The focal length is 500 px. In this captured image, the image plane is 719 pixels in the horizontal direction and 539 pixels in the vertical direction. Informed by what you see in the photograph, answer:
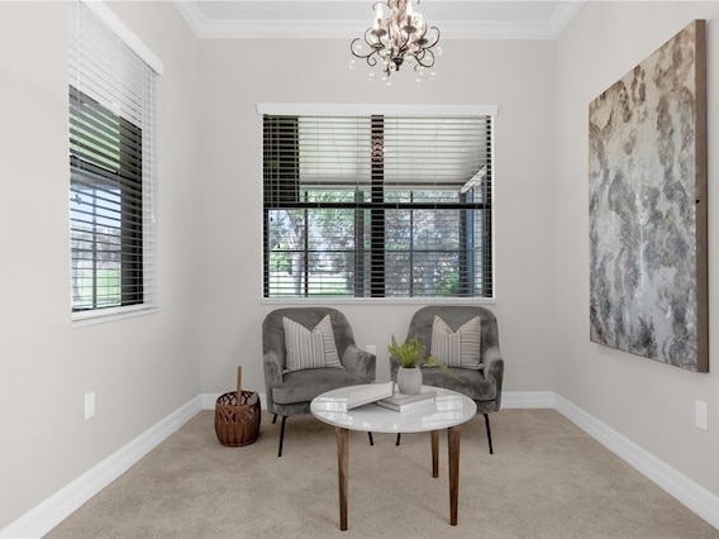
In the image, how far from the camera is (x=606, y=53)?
3134 millimetres

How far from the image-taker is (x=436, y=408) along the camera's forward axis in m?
2.32

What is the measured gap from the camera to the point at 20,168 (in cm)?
206

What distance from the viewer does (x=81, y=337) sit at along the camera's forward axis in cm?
248

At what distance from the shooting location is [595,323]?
10.5ft

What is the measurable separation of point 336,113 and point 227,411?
2430mm

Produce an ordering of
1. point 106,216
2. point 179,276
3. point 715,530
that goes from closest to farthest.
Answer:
point 715,530, point 106,216, point 179,276

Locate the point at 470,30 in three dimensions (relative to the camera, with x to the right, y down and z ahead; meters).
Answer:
(0.89, -1.92, 3.96)

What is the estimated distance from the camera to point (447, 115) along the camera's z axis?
4048 mm

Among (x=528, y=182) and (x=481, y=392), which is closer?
(x=481, y=392)

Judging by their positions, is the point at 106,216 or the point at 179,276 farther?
the point at 179,276

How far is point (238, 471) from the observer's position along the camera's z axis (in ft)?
9.09

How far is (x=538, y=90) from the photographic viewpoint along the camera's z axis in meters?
4.00

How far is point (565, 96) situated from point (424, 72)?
3.67 feet

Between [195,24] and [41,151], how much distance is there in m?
2.22

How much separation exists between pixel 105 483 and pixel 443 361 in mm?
2183

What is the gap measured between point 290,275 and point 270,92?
1483 millimetres

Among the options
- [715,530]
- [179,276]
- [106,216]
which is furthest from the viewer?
[179,276]

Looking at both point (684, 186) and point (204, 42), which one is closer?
point (684, 186)

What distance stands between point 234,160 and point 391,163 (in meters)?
1.28

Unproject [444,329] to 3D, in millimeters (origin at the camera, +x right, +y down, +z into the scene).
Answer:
(634, 445, 3645)

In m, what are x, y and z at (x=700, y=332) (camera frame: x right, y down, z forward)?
(1.55, 0.29, 2.21)

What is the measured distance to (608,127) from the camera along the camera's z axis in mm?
3039
